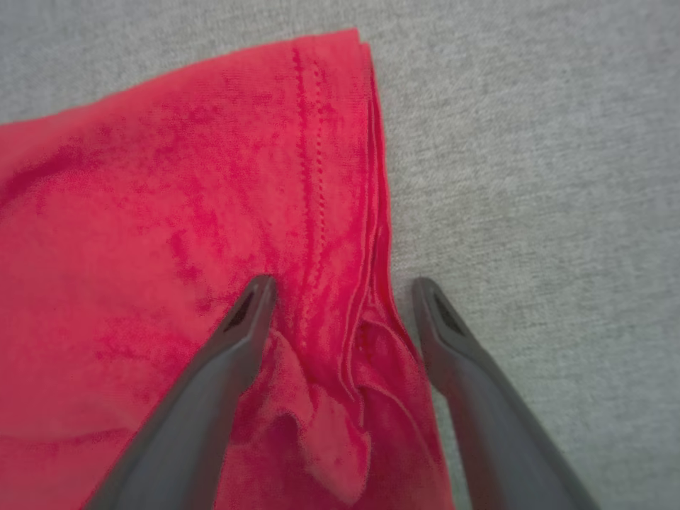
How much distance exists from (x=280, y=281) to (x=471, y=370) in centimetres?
5.3

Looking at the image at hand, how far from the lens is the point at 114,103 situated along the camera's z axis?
9.7 centimetres

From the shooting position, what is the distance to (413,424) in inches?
3.66

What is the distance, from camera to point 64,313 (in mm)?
104

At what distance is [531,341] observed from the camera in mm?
91

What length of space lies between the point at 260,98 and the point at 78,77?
62 millimetres

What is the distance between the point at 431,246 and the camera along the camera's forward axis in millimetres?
93

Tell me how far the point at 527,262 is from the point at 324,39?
8.1 centimetres

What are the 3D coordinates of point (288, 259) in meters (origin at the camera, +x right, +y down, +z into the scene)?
(-0.015, 0.001, 0.097)

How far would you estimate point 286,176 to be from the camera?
0.097 meters

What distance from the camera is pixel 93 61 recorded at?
0.104 m

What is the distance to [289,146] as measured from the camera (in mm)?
96

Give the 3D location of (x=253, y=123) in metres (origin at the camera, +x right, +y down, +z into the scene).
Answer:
(-0.024, -0.037, 0.097)

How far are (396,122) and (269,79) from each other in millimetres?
37

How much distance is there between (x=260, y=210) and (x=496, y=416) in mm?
75

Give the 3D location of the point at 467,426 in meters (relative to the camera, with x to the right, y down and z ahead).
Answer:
(0.026, 0.034, 0.071)

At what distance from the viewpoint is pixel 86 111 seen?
99 millimetres

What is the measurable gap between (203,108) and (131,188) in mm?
33
